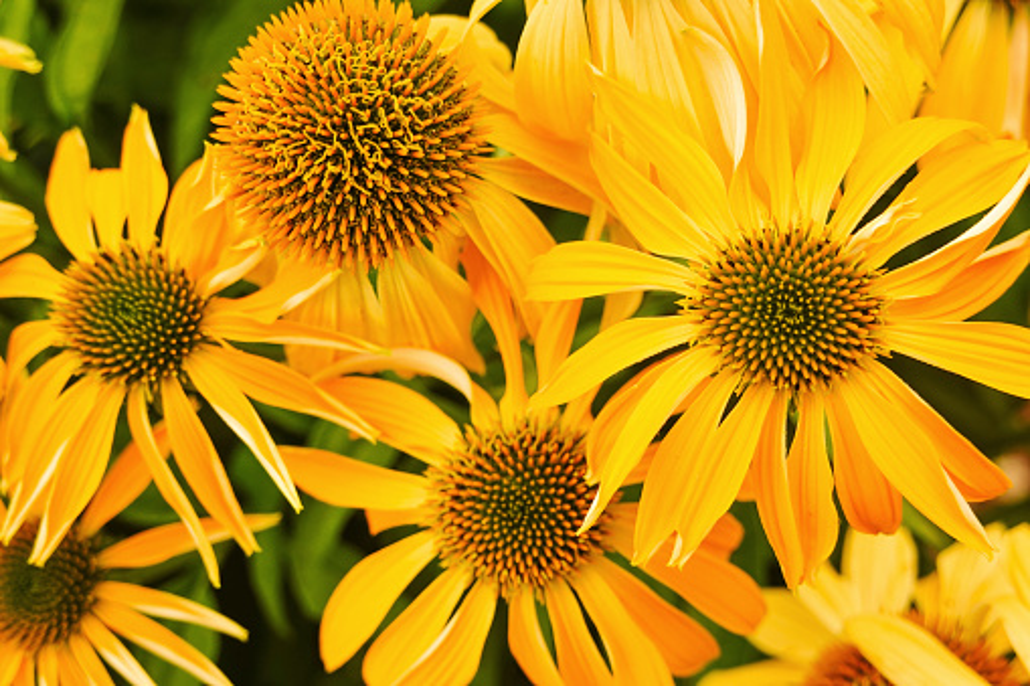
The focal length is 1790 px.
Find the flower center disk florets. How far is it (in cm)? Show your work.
Pixel: (788, 308)
Edge pixels: (684, 302), (879, 322)
Apparent size = √((879 - 684)² + (322 - 302)²) = 196 px
Actual size ≈ 3.2 cm
Distance from the camera = focal length × actual size / apparent size = 1790 × 3.2 / 196 = 29.2 cm
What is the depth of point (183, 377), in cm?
31.7
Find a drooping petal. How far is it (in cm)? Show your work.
Pixel: (913, 464)
Edge pixels: (844, 383), (982, 551)
Apparent size = √((982 - 844)² + (551 - 383)²) = 217 px
Actual size ≈ 3.4 cm
Distance from the camera = focal length × actual size / apparent size = 1790 × 3.4 / 217 = 28.0 cm
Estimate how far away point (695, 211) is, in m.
0.291
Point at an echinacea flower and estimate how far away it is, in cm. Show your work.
Pixel: (794, 316)
Edge pixels: (680, 559), (854, 69)
Apparent size = √((854 - 680)² + (559 - 69)²) = 520 px
Actual size ≈ 8.3 cm
Distance from the camera = focal length × actual size / apparent size = 1790 × 8.3 / 520 = 28.6 cm
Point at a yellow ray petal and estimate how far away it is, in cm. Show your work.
Pixel: (168, 480)
Edge pixels: (130, 391), (217, 585)
Apparent size = √((217 - 130)² + (585 - 391)²) = 213 px
Actual size ≈ 3.6 cm
Distance from the camera = focal length × actual size / apparent size = 1790 × 3.6 / 213 = 30.3 cm
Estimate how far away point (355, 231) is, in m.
0.291
